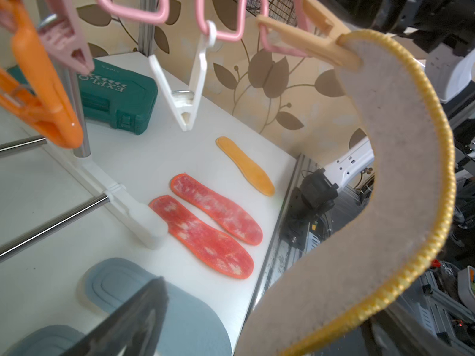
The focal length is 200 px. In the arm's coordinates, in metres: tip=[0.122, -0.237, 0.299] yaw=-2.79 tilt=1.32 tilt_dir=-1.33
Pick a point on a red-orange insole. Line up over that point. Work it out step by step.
Red-orange insole: pixel (225, 211)
Where the gripper would land: below the picture
Offset right in the picture ~ 0.035 m
Offset up in the picture ~ 0.256 m
Picture right, in the arm's axes = (cos(yaw), sin(yaw)) = (cos(-2.79), sin(-2.79)) = (-0.939, -0.344)
Picture up, in the arm's axes = (-sin(yaw), cos(yaw)) = (0.344, -0.939)
Move = offset right * picture right + offset up * picture up = 0.035 * (-0.939, -0.344) + 0.256 * (0.344, -0.939) = (0.055, -0.252) m
New position = tip + move = (0.122, -0.237) + (0.055, -0.252) = (0.177, -0.489) m
Length of the move = sqrt(0.055**2 + (-0.252)**2) = 0.258 m
Lined up already (within 0.02 m)? 0.258 >= 0.02, so no
